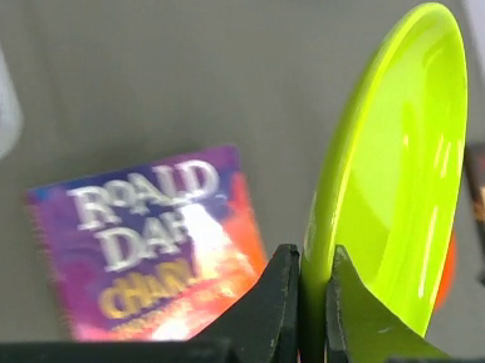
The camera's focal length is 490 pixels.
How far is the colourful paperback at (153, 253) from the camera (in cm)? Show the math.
True size ≈ 13.0 cm
Edge pixels: (53, 276), (257, 230)
Size in the image = √((257 - 53)² + (276 - 230)²) = 209 px
Depth = focal length × true size / size in the image = 490 × 13.0 / 209 = 30.5 cm
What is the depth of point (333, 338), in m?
0.080
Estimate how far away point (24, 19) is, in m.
0.288
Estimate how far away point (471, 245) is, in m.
0.577
